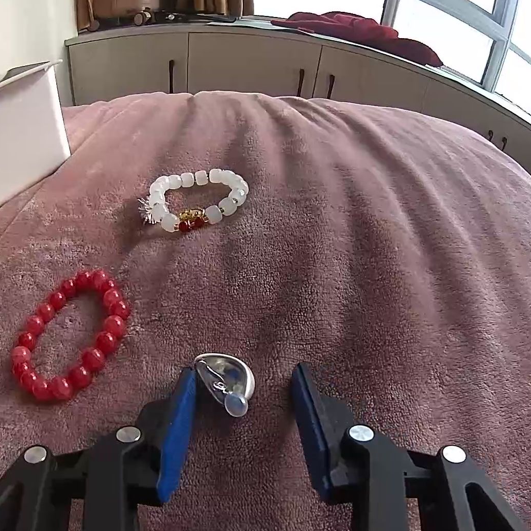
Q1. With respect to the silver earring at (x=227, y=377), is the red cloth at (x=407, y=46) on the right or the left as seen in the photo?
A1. Right.

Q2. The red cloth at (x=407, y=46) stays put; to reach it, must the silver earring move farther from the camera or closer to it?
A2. Farther.

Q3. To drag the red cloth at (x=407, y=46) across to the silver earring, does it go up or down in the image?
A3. Down.

